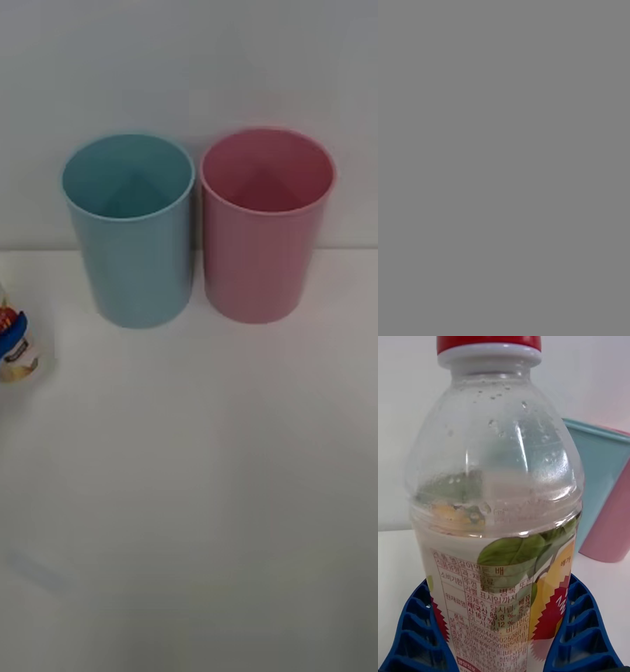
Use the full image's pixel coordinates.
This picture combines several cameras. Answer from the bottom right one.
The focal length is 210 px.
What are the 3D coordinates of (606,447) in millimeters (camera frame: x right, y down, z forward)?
(104, -59, 207)

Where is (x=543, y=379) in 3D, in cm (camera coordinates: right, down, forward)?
(6.2, -19.2, 31.2)

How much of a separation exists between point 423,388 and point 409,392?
0.017m

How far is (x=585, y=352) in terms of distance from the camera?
12.47 inches

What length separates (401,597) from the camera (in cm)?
24.0

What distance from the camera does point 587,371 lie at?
33.4 centimetres

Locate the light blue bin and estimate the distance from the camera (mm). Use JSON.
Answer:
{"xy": [601, 477], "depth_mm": 228}

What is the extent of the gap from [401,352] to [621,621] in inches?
17.18

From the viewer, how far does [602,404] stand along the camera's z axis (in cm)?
37.9

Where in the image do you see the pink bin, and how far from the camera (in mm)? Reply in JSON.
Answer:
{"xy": [612, 519], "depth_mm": 346}

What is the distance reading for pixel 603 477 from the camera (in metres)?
0.229

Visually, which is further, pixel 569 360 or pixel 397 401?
pixel 569 360

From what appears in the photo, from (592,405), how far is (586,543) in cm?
25.4

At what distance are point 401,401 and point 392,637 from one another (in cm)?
26.8

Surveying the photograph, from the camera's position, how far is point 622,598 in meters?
0.315

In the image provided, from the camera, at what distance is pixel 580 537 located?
0.284 meters

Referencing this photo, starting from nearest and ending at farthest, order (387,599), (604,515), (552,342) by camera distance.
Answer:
(387,599)
(552,342)
(604,515)

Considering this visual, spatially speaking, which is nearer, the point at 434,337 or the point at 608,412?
the point at 434,337

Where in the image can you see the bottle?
[496, 519]

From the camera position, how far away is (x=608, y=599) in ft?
1.009
